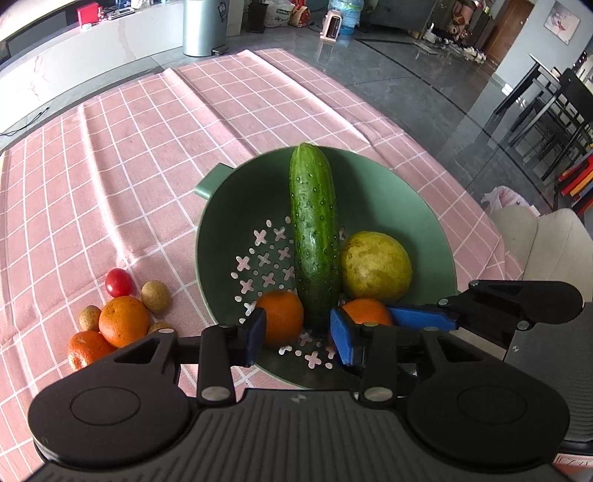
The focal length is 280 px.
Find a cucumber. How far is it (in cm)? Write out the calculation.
Location: (315, 230)
Endpoints: (308, 143), (323, 333)
Size in the image = sqrt((323 - 308)^2 + (333 - 143)^2) = 191 px
Real size: about 15.4 cm
Depth = focal length * real size / size in the image = 280 * 15.4 / 191 = 22.6 cm
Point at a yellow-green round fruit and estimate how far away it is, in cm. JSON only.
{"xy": [374, 267], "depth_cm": 21.1}
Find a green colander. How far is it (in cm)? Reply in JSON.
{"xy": [408, 193], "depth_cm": 23.2}
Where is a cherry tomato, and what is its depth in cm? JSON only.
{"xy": [119, 283], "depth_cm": 19.4}
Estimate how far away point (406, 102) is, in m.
1.34
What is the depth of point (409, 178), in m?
0.36
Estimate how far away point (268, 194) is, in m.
0.24
